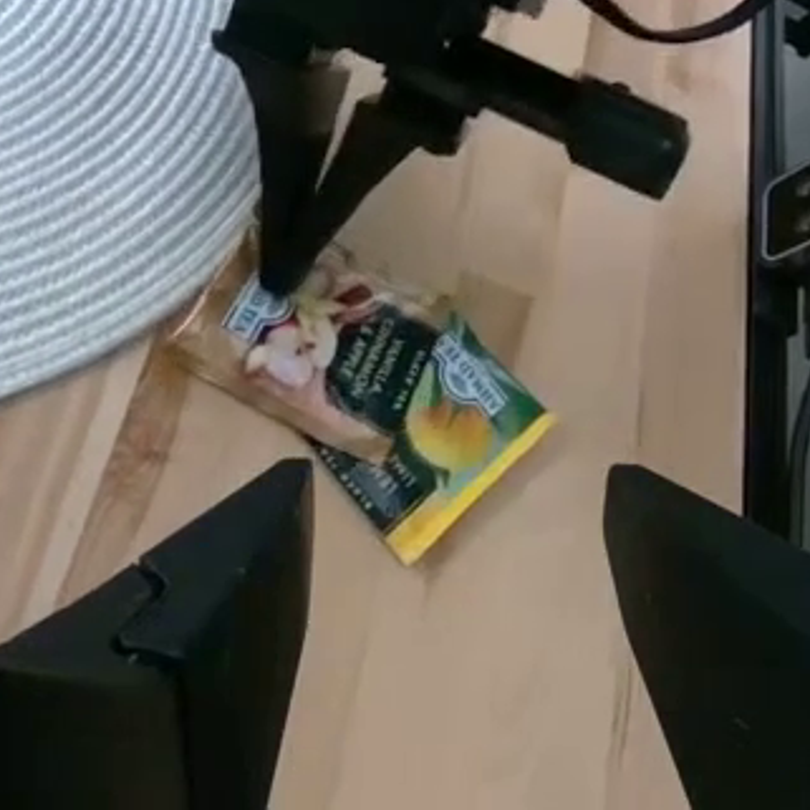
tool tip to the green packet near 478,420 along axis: 6 in.
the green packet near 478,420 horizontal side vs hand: Right.
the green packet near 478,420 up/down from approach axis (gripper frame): Down 2 in.
